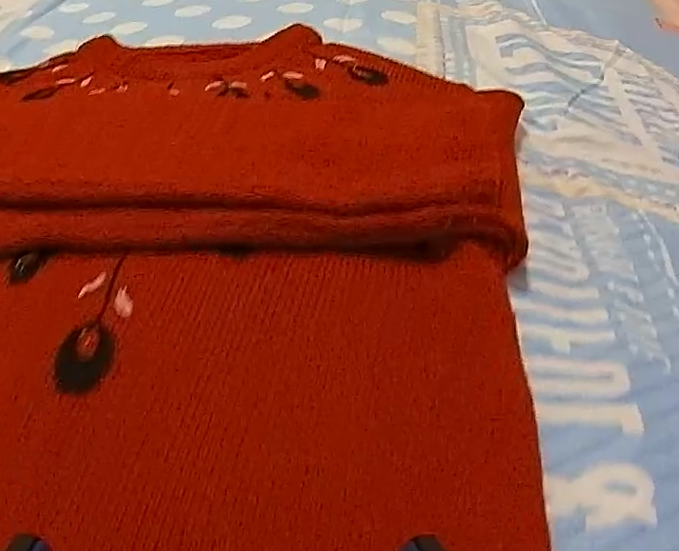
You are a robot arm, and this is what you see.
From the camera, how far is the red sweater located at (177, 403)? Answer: ~15.6 cm.
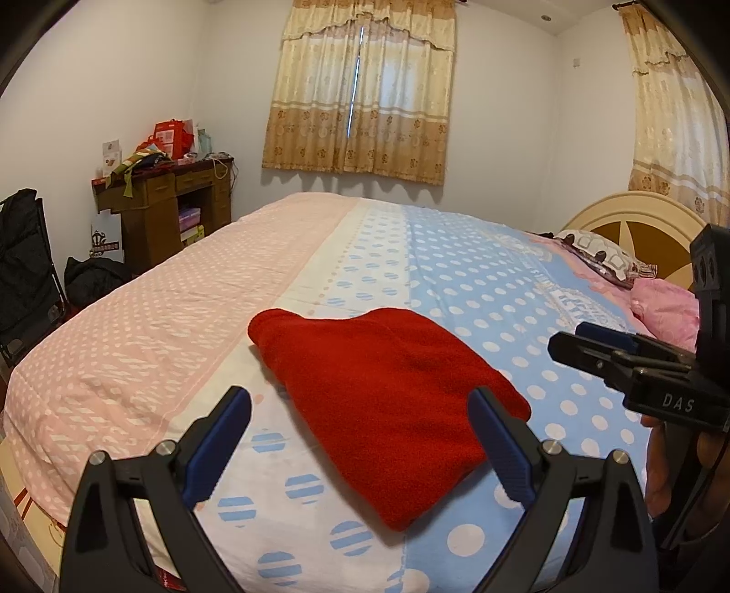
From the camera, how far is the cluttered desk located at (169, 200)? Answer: ~135.9 cm.
